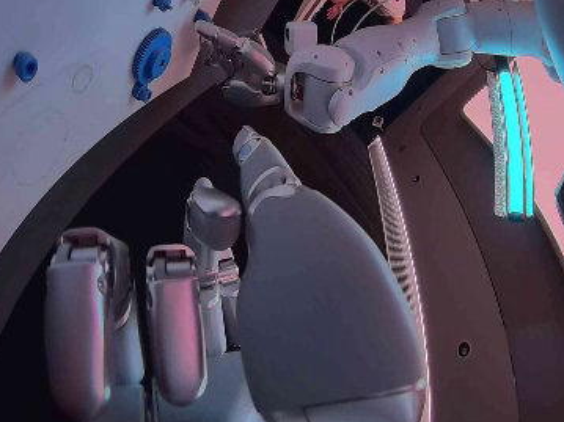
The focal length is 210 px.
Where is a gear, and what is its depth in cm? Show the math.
Position in the image: (151, 55)
Opposite edges: (139, 83), (166, 29)
Apparent size = sqrt((166 - 139)^2 + (83 - 29)^2) = 60 px
Actual size ≈ 6.1 cm
Distance = focal length * actual size / apparent size = 210 * 6.1 / 60 = 21.4 cm
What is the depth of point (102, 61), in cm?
14.8
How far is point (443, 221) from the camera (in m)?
1.351
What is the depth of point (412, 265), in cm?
146.6
